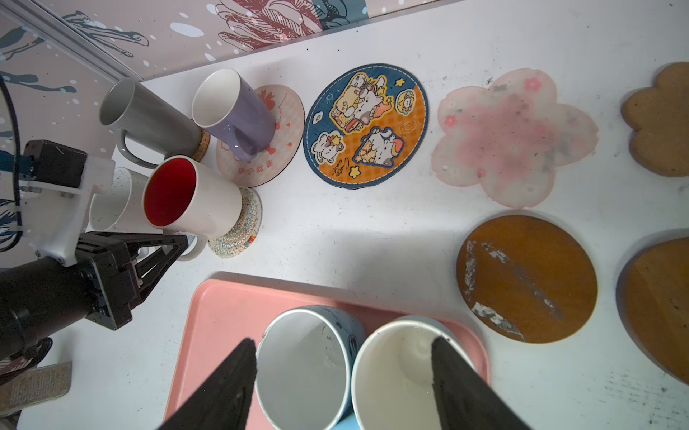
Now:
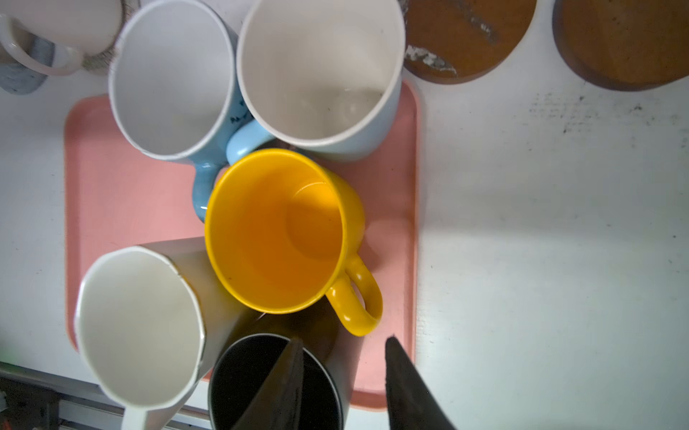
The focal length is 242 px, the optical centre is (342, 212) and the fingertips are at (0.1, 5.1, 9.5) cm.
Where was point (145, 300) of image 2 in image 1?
out of view
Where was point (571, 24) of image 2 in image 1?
[638, 320]
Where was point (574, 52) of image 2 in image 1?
[646, 346]
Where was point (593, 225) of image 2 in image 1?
out of view
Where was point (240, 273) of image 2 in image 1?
out of view
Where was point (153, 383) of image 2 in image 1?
out of view
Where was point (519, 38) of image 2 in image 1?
[585, 319]
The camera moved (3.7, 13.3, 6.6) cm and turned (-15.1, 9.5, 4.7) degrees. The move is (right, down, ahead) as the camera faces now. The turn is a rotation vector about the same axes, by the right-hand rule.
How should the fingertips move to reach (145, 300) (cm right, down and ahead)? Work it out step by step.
Match in image 1: out of view, so can't triangulate
Estimated depth ≈ 16.2 cm
Right of the camera ≈ -13.3 cm
Down from the camera ≈ 5.5 cm
Offset = (right, down, depth) - fingertips = (-13.3, 5.5, 16.2) - (0.1, 5.1, 9.5) = (-13.4, 0.4, 6.7) cm
Would closing now pinch that exact spot? no
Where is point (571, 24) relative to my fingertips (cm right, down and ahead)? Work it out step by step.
Match in image 1: (638, 320)
Lens distortion: small, but non-square pixels can throw off triangulation
Estimated depth ≈ 17.6 cm
Right of the camera ≈ 16.7 cm
Down from the camera ≈ -12.9 cm
Offset = (right, down, depth) - fingertips = (16.7, -12.9, 17.6) - (0.1, 5.1, 9.5) = (16.6, -18.0, 8.1) cm
Would closing now pinch that exact spot? no
